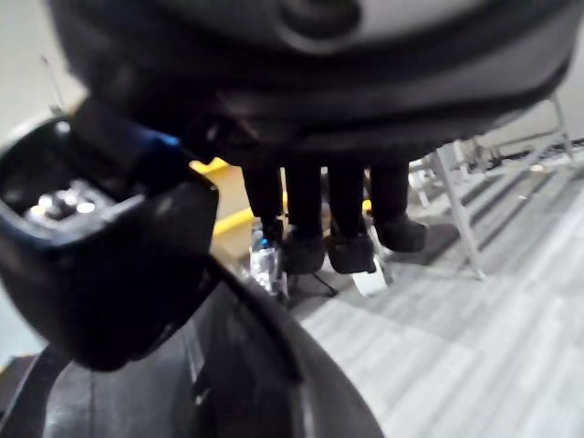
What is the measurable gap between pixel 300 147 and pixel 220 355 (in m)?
0.05

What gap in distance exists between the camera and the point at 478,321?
41.60 inches

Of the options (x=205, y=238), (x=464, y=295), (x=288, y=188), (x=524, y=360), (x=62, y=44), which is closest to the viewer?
(x=62, y=44)

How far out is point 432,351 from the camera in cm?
102.2

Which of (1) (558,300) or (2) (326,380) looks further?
(1) (558,300)

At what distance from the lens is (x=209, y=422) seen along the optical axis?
2.48 inches

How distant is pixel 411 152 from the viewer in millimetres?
72

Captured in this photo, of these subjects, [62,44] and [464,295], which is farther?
[464,295]

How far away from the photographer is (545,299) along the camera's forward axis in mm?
1012

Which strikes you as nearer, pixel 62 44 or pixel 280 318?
pixel 62 44

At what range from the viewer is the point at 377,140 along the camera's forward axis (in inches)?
2.55

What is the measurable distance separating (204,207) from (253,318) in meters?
0.03

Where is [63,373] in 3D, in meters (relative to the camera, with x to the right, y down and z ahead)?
(-0.072, 0.046, 0.083)

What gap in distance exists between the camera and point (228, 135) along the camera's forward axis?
6.2 centimetres

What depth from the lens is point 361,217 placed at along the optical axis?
117 mm

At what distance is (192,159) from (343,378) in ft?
0.23

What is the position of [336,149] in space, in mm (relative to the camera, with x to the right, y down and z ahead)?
(9, -18, 68)

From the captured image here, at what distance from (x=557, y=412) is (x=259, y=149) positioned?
102.3 centimetres

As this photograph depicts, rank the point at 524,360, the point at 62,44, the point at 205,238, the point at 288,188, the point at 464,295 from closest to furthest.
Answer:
the point at 62,44
the point at 205,238
the point at 288,188
the point at 524,360
the point at 464,295

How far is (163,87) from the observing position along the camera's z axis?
0.05 meters

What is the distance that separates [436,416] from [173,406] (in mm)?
1001

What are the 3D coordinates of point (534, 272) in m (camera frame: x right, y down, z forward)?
(0.998, 0.204, 1.166)

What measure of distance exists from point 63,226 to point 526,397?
1070 millimetres
